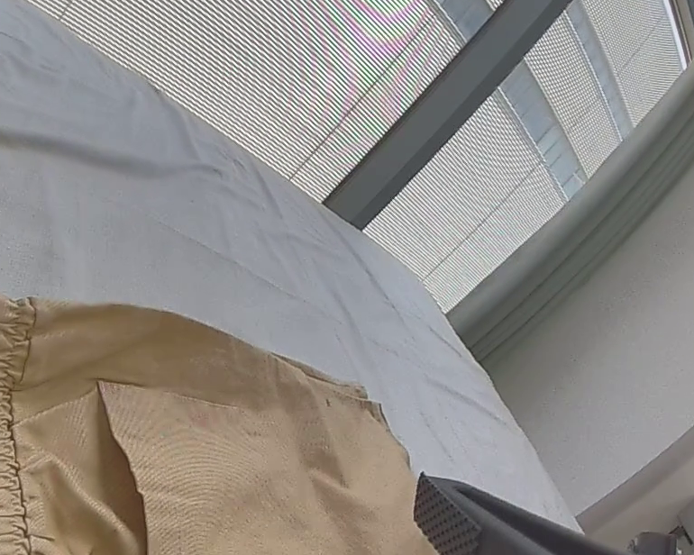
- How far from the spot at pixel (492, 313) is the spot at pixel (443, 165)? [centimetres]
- Around 70.3 cm
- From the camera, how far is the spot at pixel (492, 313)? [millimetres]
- Around 1975 mm
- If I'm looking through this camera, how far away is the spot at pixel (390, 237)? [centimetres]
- Around 167.1 cm
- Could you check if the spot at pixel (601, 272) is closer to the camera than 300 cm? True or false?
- True
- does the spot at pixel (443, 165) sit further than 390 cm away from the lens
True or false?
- False
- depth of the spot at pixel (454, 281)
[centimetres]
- Around 194.2 cm
